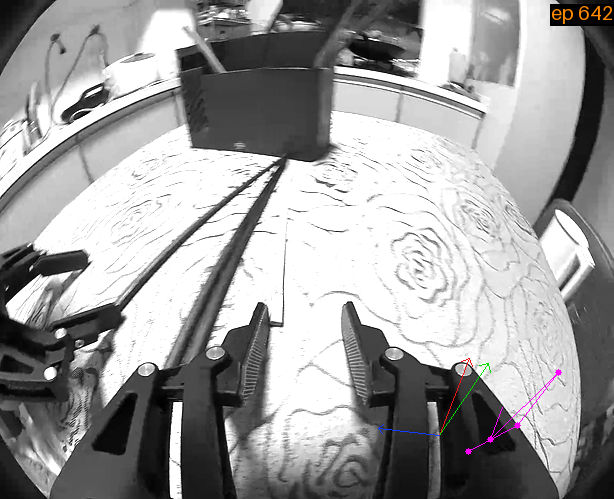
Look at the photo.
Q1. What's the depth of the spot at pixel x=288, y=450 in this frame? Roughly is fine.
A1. Roughly 8 cm

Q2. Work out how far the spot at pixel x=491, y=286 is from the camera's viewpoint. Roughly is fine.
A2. Roughly 15 cm

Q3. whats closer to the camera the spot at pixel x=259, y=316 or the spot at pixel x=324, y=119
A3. The spot at pixel x=259, y=316

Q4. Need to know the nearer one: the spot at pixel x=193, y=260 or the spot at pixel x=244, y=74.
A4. The spot at pixel x=193, y=260

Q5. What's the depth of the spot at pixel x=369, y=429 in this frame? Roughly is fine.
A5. Roughly 9 cm

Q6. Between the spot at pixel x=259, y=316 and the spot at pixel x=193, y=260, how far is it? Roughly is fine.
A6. Roughly 8 cm

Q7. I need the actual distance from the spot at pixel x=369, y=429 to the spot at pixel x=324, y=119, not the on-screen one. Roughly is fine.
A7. Roughly 29 cm

